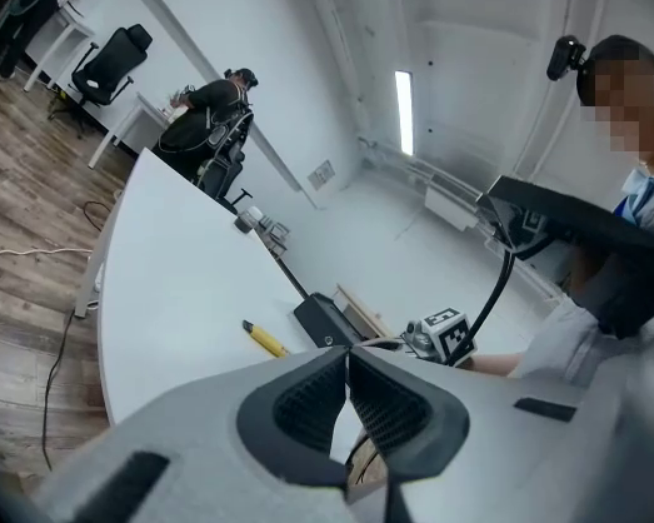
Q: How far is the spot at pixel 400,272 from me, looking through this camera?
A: Approx. 3.194 meters.
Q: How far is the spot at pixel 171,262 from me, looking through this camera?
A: Approx. 0.267 meters.
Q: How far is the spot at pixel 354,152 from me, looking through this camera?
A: Approx. 3.729 meters.
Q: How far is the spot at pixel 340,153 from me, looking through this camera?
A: Approx. 3.560 meters.
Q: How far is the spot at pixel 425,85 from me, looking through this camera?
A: Approx. 1.800 meters.
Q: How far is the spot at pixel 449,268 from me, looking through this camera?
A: Approx. 2.910 meters.
